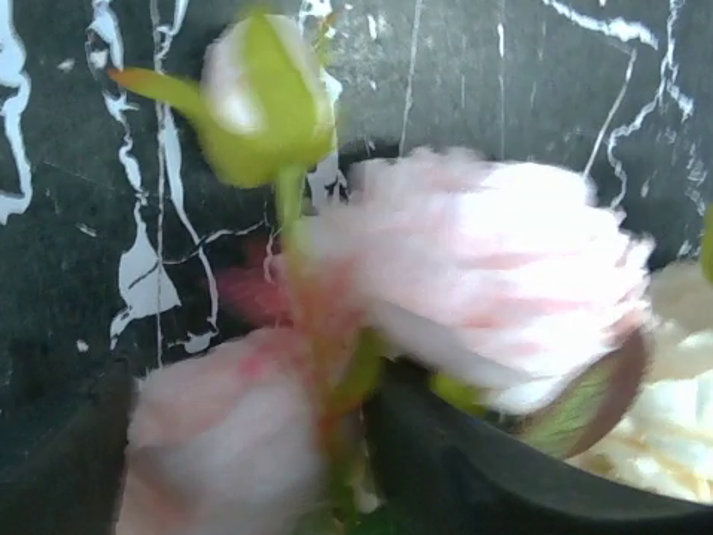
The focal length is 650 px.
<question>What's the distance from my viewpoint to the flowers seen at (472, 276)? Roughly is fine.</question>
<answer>123mm.</answer>
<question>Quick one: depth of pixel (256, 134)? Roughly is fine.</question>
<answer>132mm.</answer>
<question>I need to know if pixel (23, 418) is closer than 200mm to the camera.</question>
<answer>Yes.</answer>
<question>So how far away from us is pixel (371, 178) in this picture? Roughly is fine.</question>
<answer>134mm.</answer>
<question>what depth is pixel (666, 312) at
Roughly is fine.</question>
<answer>163mm.</answer>
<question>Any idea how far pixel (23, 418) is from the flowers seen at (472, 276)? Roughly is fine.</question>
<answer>82mm.</answer>
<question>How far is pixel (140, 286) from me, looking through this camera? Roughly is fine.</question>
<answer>149mm.</answer>
